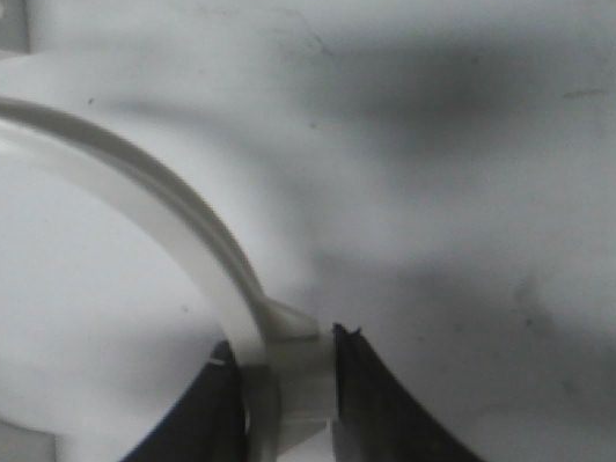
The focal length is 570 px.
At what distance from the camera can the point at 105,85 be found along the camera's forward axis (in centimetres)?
15.3

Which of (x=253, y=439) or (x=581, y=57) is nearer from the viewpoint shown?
(x=253, y=439)

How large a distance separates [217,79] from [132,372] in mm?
87

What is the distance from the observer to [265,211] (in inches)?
6.07

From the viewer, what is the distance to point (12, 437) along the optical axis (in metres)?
0.163

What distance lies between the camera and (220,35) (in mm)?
148

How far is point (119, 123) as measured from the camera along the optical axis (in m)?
0.154

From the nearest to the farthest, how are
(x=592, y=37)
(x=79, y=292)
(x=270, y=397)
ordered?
(x=270, y=397) < (x=592, y=37) < (x=79, y=292)

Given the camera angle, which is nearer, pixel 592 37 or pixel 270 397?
pixel 270 397

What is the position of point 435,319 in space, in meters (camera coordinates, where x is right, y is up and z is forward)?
(0.034, -0.024, 0.155)

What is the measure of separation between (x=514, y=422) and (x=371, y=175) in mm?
77

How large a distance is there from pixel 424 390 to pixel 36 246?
0.116 metres

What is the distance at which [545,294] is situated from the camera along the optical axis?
5.96 inches

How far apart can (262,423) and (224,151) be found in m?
0.077

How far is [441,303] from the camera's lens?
154 millimetres

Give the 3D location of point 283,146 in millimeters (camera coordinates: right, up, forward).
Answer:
(-7, 22, 151)

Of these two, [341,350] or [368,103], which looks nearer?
[341,350]

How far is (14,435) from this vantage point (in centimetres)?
16.4

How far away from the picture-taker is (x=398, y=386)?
93 mm

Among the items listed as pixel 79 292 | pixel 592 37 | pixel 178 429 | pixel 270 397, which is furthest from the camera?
pixel 79 292

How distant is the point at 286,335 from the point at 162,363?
0.228 ft

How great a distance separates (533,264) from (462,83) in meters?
0.050

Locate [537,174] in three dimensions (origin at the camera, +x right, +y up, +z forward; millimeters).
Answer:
(58, 14, 147)
